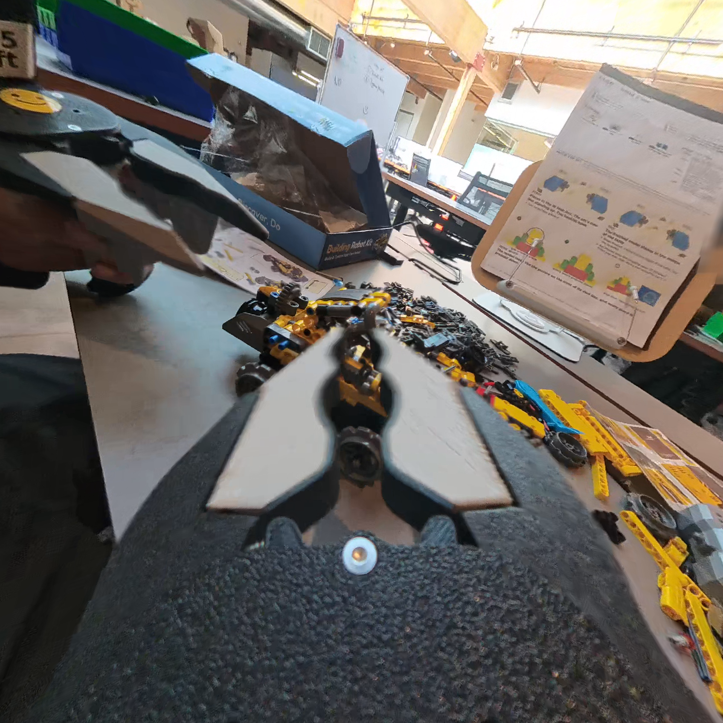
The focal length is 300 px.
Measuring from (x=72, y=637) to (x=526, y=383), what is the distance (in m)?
0.479

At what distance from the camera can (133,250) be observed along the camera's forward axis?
0.175 m

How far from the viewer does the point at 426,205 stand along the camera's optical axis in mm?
2343

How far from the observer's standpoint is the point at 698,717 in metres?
0.040

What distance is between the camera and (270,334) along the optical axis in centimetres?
20.5

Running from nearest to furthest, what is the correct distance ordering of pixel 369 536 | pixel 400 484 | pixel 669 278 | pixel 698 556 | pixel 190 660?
pixel 190 660 < pixel 400 484 < pixel 369 536 < pixel 698 556 < pixel 669 278

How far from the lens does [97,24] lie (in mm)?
556

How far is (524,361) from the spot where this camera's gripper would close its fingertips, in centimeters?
40.9

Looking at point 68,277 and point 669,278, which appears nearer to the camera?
point 68,277

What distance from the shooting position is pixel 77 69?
58.0 cm

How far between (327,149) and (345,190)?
61mm

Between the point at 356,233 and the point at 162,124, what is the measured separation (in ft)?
1.689

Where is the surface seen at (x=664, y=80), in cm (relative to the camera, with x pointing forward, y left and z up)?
(436.6, -435.5, 405.1)

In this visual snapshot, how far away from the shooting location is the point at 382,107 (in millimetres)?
2945

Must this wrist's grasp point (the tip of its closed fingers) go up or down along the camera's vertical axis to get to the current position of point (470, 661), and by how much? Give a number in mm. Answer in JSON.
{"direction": "down", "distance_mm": 54}

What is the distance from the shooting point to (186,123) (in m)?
0.642

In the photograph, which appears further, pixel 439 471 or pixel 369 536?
pixel 369 536

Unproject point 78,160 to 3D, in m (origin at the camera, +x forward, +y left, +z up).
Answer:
(0.168, 0.157, 0.111)

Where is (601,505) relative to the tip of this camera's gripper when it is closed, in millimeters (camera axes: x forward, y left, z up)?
(117, -214, -142)

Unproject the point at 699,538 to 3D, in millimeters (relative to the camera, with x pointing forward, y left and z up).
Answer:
(247, -276, -144)

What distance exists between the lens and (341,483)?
0.647 feet

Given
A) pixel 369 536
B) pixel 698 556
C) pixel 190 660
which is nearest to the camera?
pixel 190 660

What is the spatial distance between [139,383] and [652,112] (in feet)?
2.812

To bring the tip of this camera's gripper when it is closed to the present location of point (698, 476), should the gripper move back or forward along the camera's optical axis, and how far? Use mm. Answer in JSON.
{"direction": "forward", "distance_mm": 227}

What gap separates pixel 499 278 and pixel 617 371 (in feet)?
7.763

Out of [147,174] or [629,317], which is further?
[629,317]

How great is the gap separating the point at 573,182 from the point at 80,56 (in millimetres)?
925
